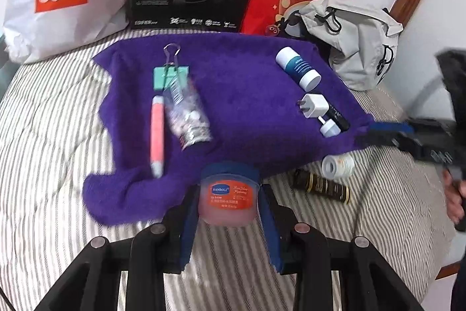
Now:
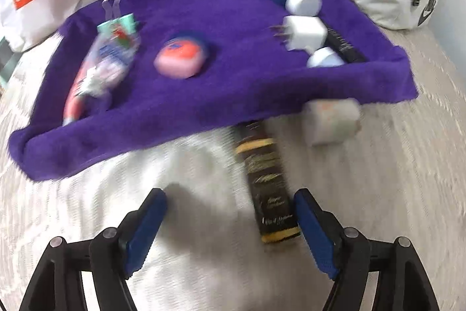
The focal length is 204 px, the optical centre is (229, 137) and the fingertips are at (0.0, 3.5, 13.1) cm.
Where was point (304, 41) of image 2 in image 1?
[318, 113]
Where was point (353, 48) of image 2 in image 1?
[341, 115]
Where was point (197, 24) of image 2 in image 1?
[241, 85]
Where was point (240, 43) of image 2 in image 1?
[278, 110]
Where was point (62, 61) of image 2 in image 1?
[124, 100]
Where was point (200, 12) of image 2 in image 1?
[239, 73]
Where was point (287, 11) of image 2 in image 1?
[300, 86]
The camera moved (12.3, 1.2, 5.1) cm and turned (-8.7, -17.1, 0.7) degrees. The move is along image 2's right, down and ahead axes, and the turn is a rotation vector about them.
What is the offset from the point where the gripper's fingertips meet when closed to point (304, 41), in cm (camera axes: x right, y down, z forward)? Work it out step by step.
Match in image 1: (318, 113)
Lens distortion: significant, but it mostly cancels in the depth
Without the rotation = (318, 113) rotated by (8.7, 17.1, -0.7) degrees = (409, 70)
Parallax in x = 409 - 304 = 105 px
Pixels from centre = 409 - 229 = 180 px
Depth = (focal length * move right - pixels from centre * move ahead) / parallax = (204 * 12.3 - 180 * 5.1) / 105 = (2509.2 - 918) / 105 = 1591.2 / 105 = 15.2 cm
Right of the camera ~ 6.4 cm
Down from the camera ~ -8.3 cm
From the fingertips = (right, down, depth) - fingertips = (6.4, -8.3, 15.2) - (0.0, 3.5, 13.1) = (6.4, -11.8, 2.1) cm
Between the fingers? no
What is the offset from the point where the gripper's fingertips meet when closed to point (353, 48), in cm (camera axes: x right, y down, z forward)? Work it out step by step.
Match in image 1: (341, 115)
Lens distortion: significant, but it mostly cancels in the depth
Without the rotation = (341, 115) rotated by (8.7, 17.1, -0.7) degrees = (445, 70)
Parallax in x = 445 - 353 = 92 px
Pixels from centre = 445 - 229 = 216 px
Depth = (focal length * move right - pixels from centre * move ahead) / parallax = (204 * 12.3 - 216 * 5.1) / 92 = (2509.2 - 1101.6) / 92 = 1407.6 / 92 = 15.3 cm
Right of the camera ~ 11.8 cm
Down from the camera ~ -8.5 cm
From the fingertips = (right, down, depth) - fingertips = (11.8, -8.5, 15.3) - (0.0, 3.5, 13.1) = (11.8, -12.0, 2.2) cm
Between the fingers? no
